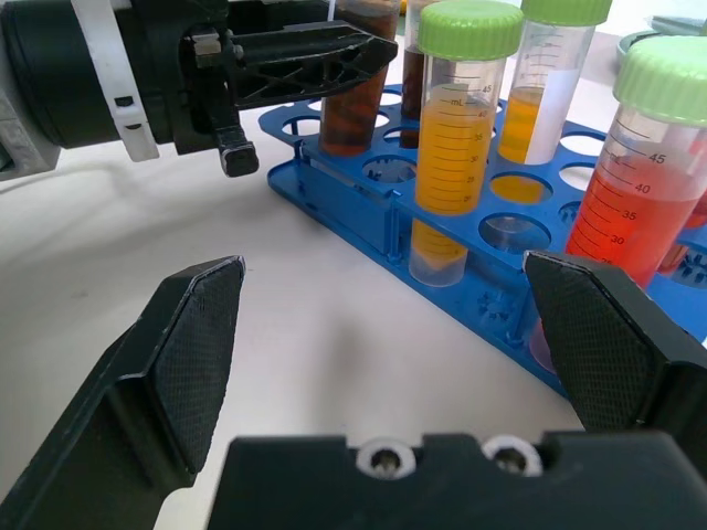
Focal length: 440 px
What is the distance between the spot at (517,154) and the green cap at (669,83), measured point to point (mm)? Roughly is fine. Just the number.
113
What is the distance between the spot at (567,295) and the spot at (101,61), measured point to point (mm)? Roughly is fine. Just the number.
152
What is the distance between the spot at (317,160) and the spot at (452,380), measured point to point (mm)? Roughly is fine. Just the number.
128
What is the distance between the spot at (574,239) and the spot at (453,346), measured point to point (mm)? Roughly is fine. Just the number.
67
